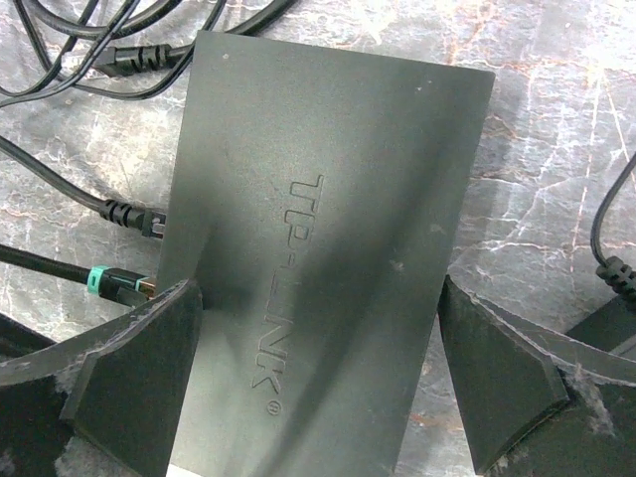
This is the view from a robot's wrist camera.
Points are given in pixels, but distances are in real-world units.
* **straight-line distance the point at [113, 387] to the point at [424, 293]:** 4 inches
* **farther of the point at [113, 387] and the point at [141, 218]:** The point at [141, 218]
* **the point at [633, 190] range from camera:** 6 inches
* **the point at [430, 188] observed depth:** 5 inches
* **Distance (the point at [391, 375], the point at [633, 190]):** 4 inches
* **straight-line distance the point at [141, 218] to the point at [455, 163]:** 5 inches
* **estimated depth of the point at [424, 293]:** 5 inches
